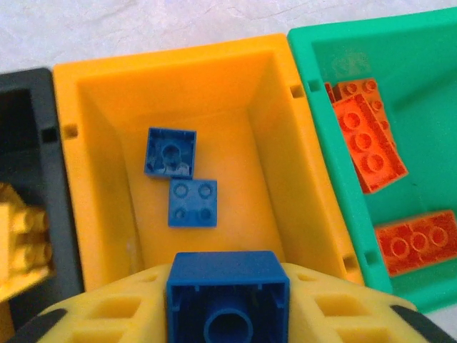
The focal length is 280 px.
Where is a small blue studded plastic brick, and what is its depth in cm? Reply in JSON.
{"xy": [228, 286], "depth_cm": 7.8}
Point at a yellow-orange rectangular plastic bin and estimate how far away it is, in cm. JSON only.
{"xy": [300, 178], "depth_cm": 14.9}
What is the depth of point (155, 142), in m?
0.186
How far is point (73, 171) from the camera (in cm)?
12.4
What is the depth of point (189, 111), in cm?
19.1
